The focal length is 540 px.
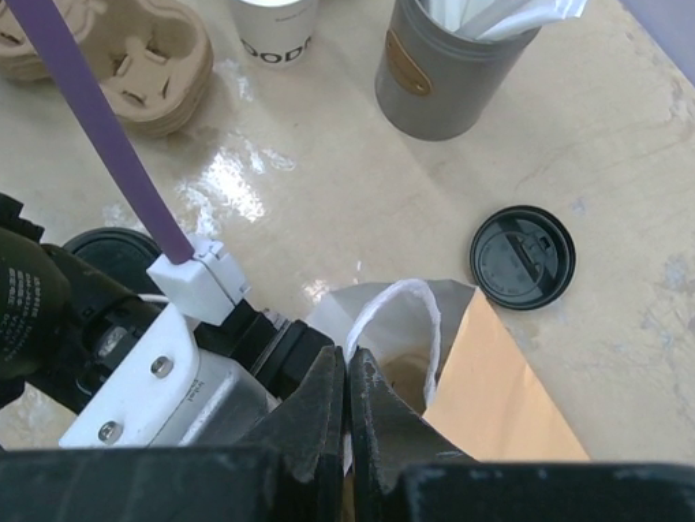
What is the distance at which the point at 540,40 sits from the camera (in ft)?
1.74

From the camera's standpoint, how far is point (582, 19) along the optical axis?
0.54m

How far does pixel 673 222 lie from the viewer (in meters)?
0.51

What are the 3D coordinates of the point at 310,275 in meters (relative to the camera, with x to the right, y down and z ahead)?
(-0.032, 0.013, 0.471)

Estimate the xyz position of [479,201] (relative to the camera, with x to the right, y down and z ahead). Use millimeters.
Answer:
(121, -54, 496)

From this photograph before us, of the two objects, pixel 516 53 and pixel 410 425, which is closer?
pixel 410 425

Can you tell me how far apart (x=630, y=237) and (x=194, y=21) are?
425 millimetres

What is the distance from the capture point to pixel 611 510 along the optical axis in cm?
3.0

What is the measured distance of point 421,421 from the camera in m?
0.09

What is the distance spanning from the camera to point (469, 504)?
0.101 ft

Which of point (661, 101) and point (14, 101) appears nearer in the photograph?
point (14, 101)

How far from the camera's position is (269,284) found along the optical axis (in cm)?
46.7

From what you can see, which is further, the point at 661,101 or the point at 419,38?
the point at 661,101

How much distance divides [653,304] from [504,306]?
0.483 feet

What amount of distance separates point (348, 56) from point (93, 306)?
37.4 centimetres

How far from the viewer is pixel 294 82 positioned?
0.50m

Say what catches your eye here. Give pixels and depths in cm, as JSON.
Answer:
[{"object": "loose black lid", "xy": [523, 254], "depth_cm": 48.1}]

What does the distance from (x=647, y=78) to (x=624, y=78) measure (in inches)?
0.96
